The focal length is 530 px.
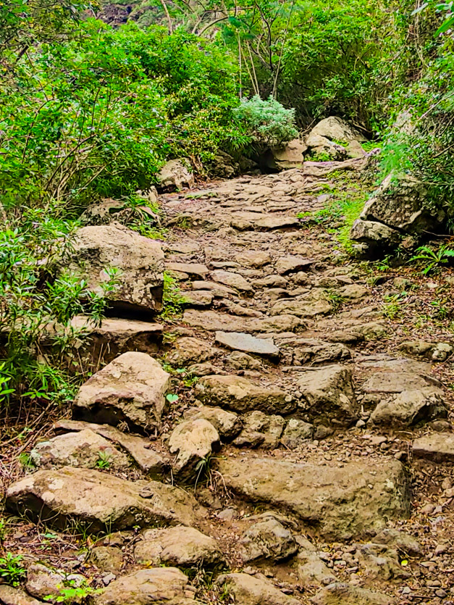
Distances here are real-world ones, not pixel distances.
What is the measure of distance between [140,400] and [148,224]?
401cm

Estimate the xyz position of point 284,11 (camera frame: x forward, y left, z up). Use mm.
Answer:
(16137, -1854, 9488)

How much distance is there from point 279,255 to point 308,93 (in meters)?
11.3

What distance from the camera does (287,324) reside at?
5510 mm

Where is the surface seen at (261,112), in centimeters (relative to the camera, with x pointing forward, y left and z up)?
(1335, -90, 499)

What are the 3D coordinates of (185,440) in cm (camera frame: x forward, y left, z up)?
(353, 26, -86)

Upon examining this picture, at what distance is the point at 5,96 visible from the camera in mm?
4918

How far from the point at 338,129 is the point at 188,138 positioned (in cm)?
556

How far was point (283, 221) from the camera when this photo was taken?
865 cm

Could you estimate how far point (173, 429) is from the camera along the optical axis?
3.73 metres

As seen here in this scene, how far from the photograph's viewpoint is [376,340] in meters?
5.08

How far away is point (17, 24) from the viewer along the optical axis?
5273 mm

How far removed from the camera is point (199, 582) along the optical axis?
2.70 m

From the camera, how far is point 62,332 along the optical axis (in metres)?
3.90

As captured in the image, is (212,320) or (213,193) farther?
(213,193)

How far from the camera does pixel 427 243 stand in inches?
240

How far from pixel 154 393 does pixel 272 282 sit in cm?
306

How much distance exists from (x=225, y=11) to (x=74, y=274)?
625 inches

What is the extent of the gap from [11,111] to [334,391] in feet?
12.4

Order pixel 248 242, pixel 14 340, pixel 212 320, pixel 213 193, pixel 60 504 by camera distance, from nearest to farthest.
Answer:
pixel 60 504, pixel 14 340, pixel 212 320, pixel 248 242, pixel 213 193

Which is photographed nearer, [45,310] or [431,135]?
[45,310]

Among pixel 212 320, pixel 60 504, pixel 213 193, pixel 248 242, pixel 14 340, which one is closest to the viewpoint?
pixel 60 504

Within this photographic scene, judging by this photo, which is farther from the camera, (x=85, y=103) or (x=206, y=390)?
(x=85, y=103)
